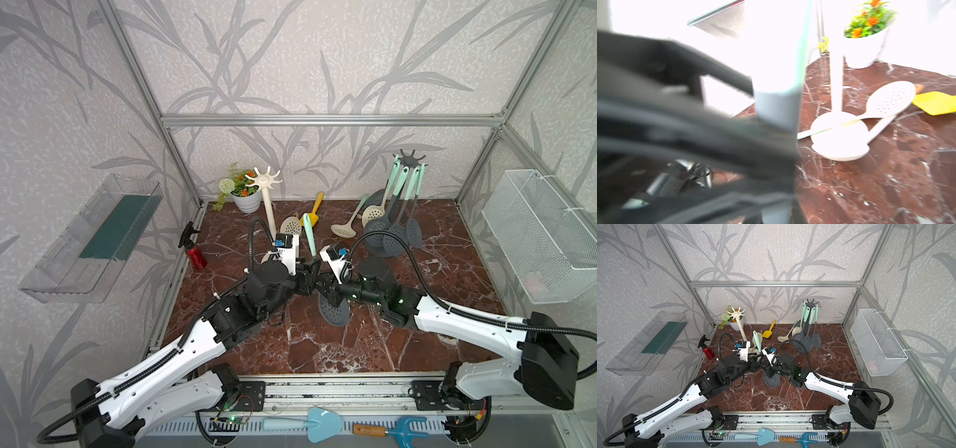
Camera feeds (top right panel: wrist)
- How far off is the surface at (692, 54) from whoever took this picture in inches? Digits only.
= 3.0
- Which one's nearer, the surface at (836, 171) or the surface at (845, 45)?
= surface at (836, 171)
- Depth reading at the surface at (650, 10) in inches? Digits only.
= 14.7
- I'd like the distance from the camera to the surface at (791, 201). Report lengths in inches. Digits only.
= 2.4
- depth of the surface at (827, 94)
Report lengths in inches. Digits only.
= 18.7
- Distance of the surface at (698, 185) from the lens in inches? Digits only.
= 14.8
